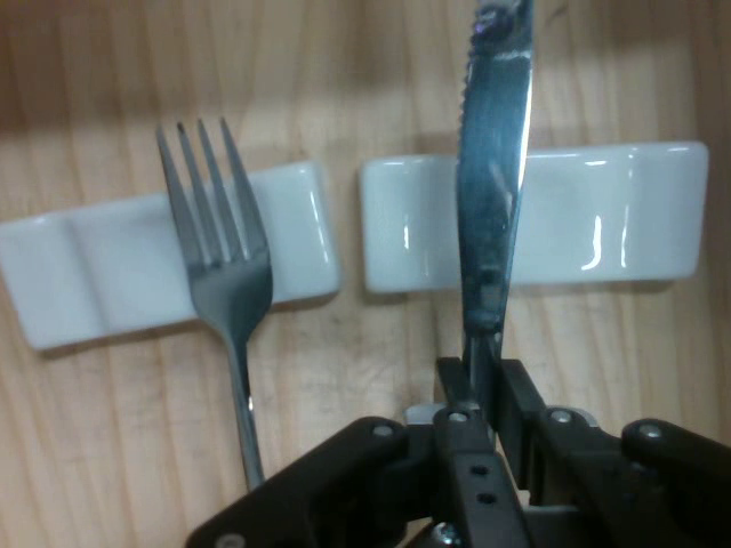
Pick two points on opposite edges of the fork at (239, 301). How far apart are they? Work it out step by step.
Actual span ≈ 2.5 cm
Opposite edges: (196, 311), (271, 294)
Span in pixels = sqrt((271 - 196)^2 + (311 - 294)^2) = 77 px
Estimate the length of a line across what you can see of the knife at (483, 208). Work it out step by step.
Actual span ≈ 1.5 cm
Opposite edges: (459, 206), (518, 211)
Span in pixels = sqrt((518 - 459)^2 + (211 - 206)^2) = 59 px
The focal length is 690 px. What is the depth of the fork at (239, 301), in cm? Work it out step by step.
Distance from the camera = focal length * actual span / span in pixels = 690 * 2.5 / 77 = 22.4 cm
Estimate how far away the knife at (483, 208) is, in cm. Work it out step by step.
Distance from the camera = focal length * actual span / span in pixels = 690 * 1.5 / 59 = 17.5 cm
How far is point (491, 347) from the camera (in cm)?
17.7
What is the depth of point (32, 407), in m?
0.252
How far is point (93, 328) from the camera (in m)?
0.233
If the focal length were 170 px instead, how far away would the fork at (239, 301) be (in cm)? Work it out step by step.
Distance from the camera = focal length * actual span / span in pixels = 170 * 2.5 / 77 = 5.5 cm
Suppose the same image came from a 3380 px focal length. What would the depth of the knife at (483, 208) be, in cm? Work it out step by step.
Distance from the camera = focal length * actual span / span in pixels = 3380 * 1.5 / 59 = 85.9 cm
